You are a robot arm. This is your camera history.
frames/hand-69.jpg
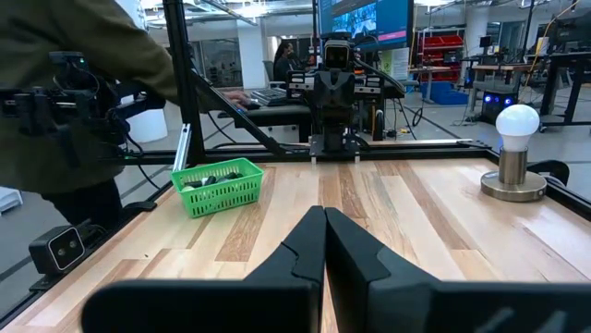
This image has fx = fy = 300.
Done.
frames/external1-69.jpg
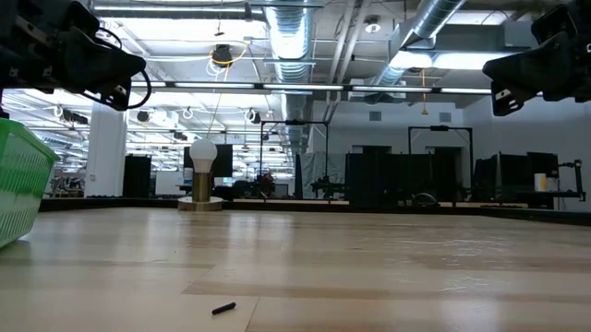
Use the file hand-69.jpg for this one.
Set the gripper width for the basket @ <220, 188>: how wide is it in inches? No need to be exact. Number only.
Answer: 6
